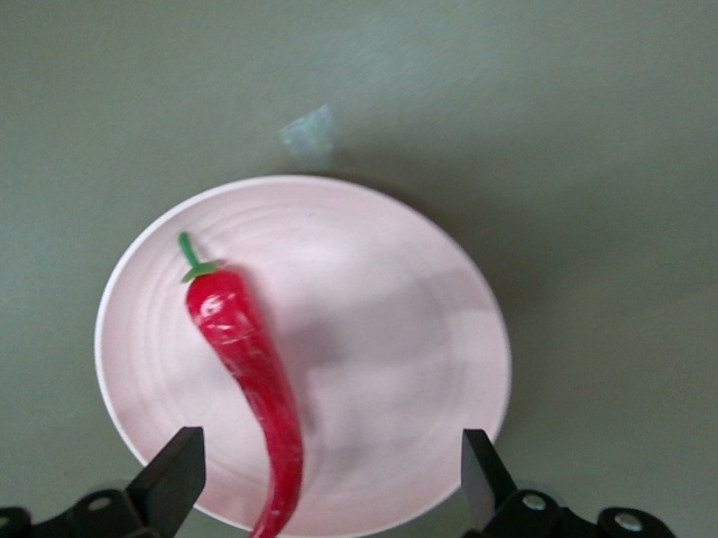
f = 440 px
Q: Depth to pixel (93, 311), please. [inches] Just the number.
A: 8.9
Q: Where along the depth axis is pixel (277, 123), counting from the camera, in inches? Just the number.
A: 7.6
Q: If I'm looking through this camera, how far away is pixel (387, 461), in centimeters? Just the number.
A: 23.5
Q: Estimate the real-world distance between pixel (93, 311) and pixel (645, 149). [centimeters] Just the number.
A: 28.0
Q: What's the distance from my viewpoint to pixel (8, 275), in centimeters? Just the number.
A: 22.2
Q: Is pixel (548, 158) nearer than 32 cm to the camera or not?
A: yes
